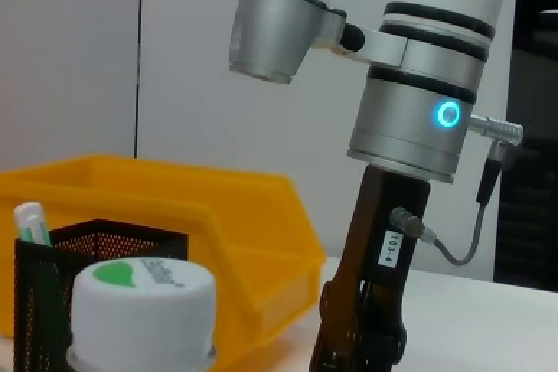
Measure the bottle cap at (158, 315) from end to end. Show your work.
True size: about 3.1 cm
Edge pixels: (71, 315), (214, 315)
Size in the image = 214 - 71 = 143 px
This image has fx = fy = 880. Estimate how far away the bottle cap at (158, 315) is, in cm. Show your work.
Depth = focal length * true size / size in the image = 880 * 3.1 / 143 = 19.1 cm
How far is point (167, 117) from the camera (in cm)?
96.0
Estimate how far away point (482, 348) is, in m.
0.664
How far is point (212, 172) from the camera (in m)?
0.698
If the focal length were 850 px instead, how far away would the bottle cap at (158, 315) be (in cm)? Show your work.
Depth = focal length * true size / size in the image = 850 * 3.1 / 143 = 18.4 cm
